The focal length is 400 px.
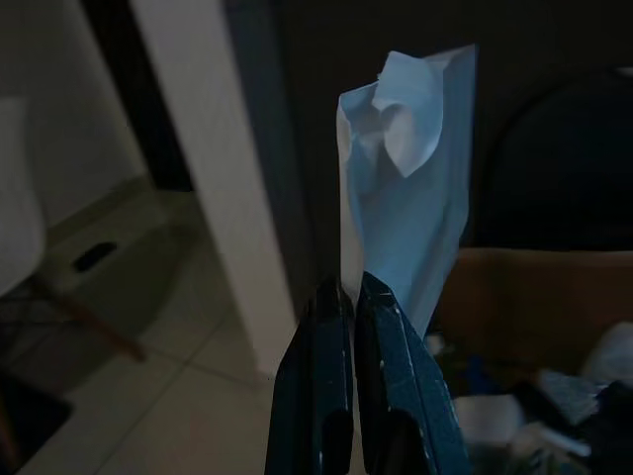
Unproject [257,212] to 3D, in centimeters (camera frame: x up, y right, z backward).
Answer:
(4.8, -12.3, -79.9)

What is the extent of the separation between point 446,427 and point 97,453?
1150mm

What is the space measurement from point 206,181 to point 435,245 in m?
0.724

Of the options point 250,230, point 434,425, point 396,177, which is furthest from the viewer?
point 250,230

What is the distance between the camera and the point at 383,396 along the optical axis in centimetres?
6.8

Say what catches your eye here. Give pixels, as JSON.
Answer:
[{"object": "crumpled pale-blue wrapper", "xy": [407, 189]}]

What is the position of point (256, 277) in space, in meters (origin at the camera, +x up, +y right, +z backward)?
(-0.092, -0.141, -0.902)

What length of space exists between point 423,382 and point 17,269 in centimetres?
104.7

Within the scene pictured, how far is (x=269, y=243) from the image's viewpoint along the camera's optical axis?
0.825m

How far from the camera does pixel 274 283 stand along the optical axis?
2.885 feet

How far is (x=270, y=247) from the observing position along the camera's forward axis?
82.9cm

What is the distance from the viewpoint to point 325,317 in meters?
0.085

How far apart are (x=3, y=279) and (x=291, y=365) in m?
1.009

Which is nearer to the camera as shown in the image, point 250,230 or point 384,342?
point 384,342

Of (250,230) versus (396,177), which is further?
(250,230)

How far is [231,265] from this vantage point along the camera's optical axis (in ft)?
3.025

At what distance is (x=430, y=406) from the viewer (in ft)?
0.218

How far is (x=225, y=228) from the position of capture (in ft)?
2.842
